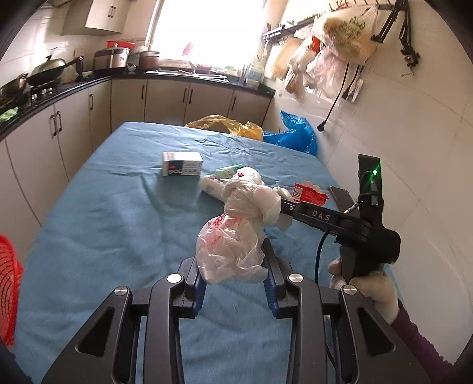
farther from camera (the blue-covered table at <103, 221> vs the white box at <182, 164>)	the white box
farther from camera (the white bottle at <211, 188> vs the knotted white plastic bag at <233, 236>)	the white bottle
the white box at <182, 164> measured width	1.9 inches
